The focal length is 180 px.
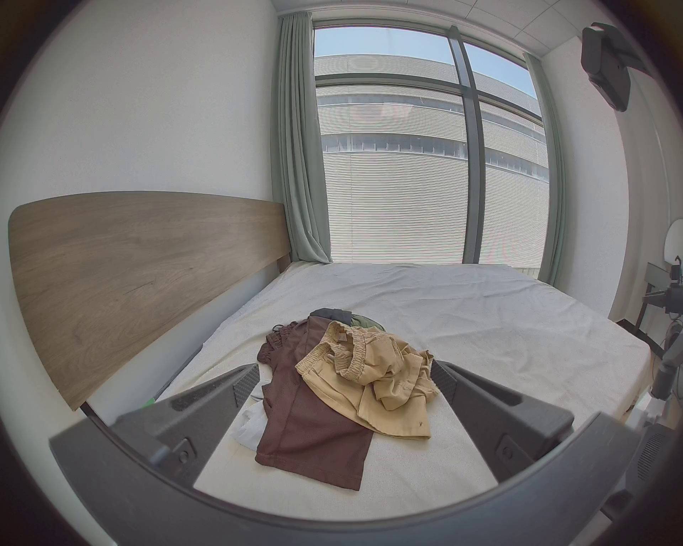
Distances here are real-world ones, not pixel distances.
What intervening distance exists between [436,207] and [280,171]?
1.317 meters

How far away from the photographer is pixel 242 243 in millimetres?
823

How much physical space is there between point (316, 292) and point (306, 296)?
0.070 meters

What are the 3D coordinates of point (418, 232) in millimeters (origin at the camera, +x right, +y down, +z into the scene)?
(670, -353, 1507)

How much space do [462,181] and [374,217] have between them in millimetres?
908

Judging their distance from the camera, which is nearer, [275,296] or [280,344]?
[280,344]

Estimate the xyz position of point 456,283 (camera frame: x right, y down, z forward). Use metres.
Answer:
(0.687, 0.062, 0.984)

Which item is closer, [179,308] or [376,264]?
[179,308]

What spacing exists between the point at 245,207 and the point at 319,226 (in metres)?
0.633

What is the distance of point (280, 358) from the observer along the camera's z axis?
0.409 m

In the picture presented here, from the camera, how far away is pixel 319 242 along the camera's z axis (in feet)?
4.706

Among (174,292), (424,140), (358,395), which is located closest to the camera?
(358,395)

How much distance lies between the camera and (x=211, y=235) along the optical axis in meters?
0.609

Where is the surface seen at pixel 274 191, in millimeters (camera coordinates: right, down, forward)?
(-513, -625, 1295)

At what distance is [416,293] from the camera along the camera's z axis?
0.868m

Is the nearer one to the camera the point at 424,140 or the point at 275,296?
the point at 275,296

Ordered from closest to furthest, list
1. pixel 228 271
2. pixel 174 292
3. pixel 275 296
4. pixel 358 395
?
pixel 358 395
pixel 174 292
pixel 228 271
pixel 275 296

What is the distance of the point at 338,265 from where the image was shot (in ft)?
4.592

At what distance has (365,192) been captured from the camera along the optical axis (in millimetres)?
1421

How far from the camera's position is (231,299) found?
0.735 meters

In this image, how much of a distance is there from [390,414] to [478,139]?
195.6 cm

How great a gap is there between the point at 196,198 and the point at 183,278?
0.288m

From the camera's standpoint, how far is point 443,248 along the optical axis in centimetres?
154.2
